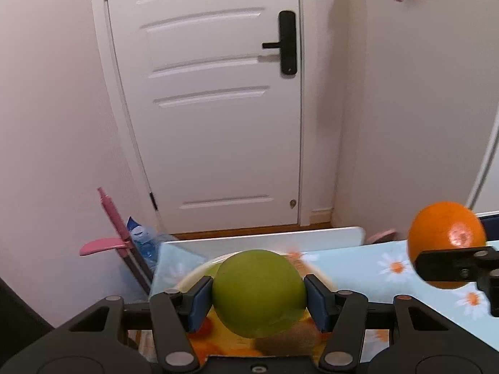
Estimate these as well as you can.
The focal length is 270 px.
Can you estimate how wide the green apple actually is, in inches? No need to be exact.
Around 2 in
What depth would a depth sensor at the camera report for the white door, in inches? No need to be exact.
Around 40 in
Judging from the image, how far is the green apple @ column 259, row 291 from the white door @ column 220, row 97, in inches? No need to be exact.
Around 42 in
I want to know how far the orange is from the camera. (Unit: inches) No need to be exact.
Around 5 in
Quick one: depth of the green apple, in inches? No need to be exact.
Around 5 in
